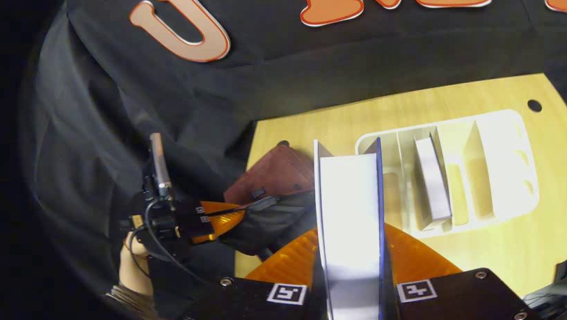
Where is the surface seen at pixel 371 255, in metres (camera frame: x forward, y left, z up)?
(0.097, -0.039, -0.056)

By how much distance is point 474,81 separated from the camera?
1.548 feet

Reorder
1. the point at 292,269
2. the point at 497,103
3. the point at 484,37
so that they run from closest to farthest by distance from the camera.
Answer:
1. the point at 292,269
2. the point at 484,37
3. the point at 497,103

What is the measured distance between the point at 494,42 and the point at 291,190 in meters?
0.66

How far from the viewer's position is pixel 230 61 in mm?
515

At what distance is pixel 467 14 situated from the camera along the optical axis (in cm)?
22.4

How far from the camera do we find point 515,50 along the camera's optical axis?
25.1cm

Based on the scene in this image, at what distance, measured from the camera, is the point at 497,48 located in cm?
27.4

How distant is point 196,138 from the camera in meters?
0.80

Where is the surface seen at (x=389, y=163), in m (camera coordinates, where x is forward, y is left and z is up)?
(0.512, -0.260, -0.014)

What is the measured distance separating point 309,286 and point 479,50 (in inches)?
23.67

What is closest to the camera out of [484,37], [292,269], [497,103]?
[292,269]

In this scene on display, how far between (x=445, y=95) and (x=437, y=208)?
0.49m

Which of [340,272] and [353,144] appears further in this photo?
[353,144]

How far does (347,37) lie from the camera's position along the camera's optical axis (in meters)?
0.38

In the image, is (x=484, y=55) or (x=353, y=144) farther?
(x=353, y=144)

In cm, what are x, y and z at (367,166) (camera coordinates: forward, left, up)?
(10.3, -4.0, -0.4)

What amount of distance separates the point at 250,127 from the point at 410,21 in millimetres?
666

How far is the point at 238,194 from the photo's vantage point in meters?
0.65

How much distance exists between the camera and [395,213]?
49.9cm

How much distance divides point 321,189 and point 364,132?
0.58 meters

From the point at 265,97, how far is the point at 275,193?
324mm

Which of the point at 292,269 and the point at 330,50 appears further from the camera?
the point at 330,50
